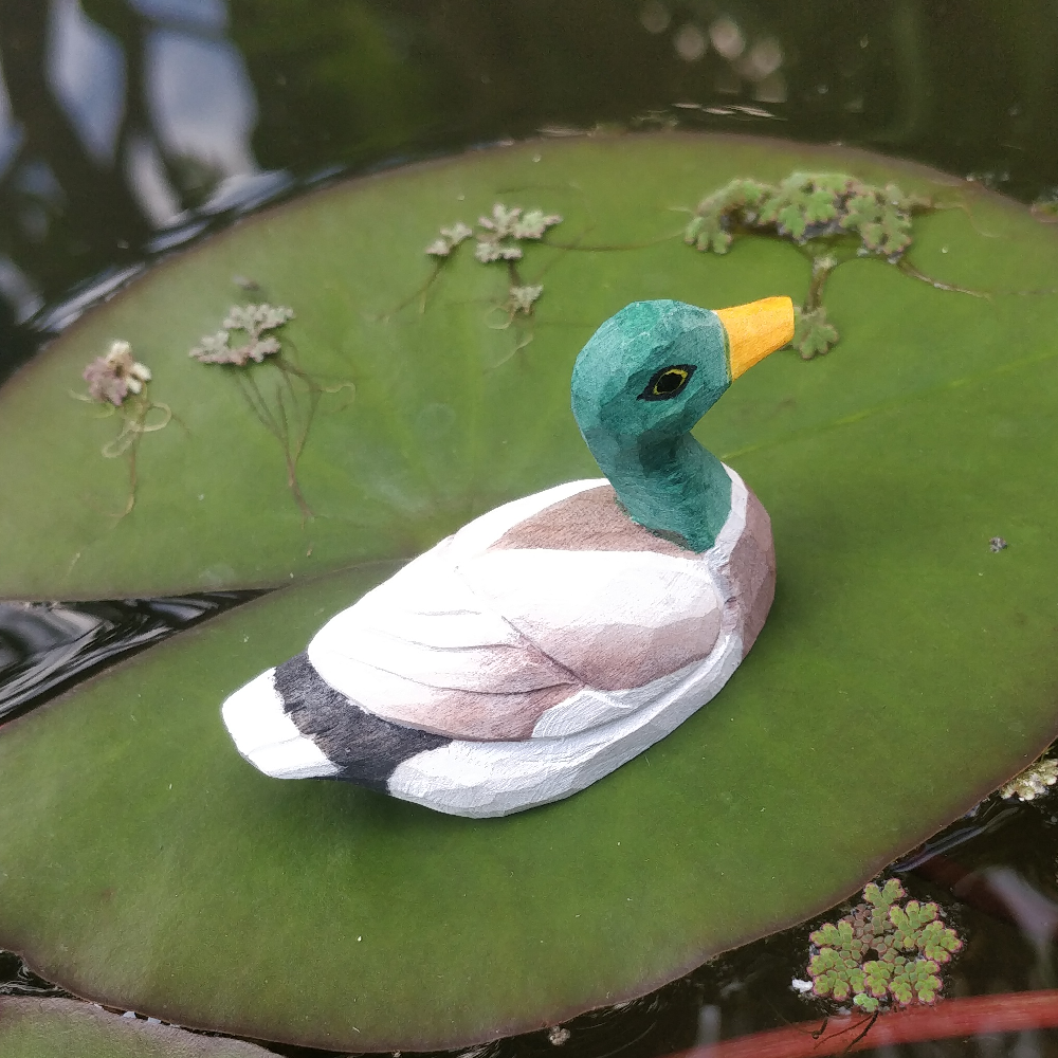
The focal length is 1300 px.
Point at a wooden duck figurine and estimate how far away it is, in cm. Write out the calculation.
Position in the image: (549, 602)
Opposite edges: (350, 780), (790, 335)
Span in the image = sqrt((790 - 350)**2 + (780 - 335)**2) = 626 px
Real span ~ 7.3 cm
Distance = focal length * real span / span in the image = 1300 * 7.3 / 626 = 15.2 cm
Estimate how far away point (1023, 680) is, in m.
0.16
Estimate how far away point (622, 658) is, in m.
0.15
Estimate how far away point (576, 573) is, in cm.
15.0
